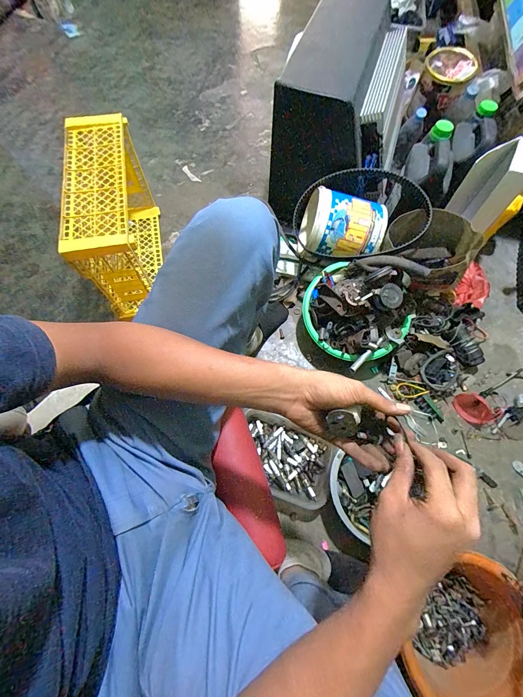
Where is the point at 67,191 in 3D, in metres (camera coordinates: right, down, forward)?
(-0.423, -0.343, 0.648)

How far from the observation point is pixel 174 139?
1170 millimetres

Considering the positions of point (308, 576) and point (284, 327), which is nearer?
point (308, 576)

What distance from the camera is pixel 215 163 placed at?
3.676 ft

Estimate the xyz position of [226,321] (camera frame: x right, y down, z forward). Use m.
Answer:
(-0.047, -0.036, 0.402)

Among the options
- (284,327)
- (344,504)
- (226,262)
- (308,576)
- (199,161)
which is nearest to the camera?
(226,262)

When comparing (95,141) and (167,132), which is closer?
(95,141)

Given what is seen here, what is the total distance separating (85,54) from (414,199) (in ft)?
5.180

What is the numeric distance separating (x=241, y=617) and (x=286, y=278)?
2.641 ft

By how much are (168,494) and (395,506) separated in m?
0.290

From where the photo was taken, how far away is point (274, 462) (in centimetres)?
72.6

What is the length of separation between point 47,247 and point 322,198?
0.866 metres

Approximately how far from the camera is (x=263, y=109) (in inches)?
48.65

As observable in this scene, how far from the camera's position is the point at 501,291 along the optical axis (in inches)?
37.36

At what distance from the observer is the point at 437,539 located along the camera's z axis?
0.800ft

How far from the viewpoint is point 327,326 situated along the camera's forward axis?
76.3 cm

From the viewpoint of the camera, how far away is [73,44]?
4.335ft

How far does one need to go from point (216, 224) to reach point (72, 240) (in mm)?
392

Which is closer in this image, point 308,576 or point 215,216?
point 215,216

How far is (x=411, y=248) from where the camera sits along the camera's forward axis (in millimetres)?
757

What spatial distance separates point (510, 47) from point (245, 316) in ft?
3.569

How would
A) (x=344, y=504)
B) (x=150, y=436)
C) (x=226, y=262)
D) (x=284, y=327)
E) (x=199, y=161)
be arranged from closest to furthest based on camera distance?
(x=226, y=262) → (x=150, y=436) → (x=344, y=504) → (x=284, y=327) → (x=199, y=161)

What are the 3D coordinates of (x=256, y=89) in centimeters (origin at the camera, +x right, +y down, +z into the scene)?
(-2.4, -111.5, 127.2)
